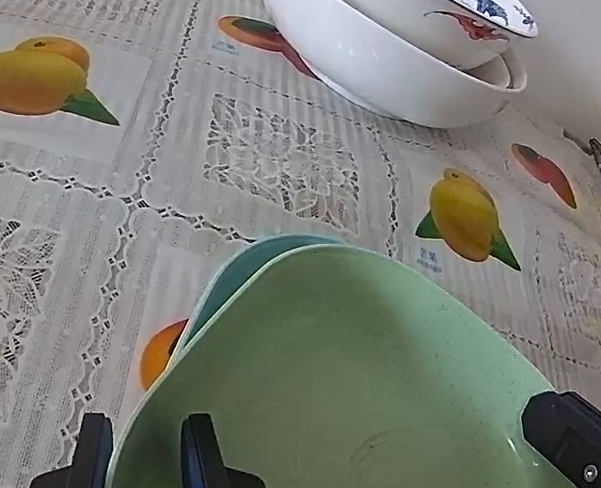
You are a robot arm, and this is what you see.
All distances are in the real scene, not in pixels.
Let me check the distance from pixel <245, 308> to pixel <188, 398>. 0.030 m
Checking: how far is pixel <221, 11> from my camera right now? 0.335 m
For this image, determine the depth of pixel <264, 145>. 0.264 m
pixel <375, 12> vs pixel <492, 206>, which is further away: pixel <492, 206>
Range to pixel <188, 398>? 0.125 m
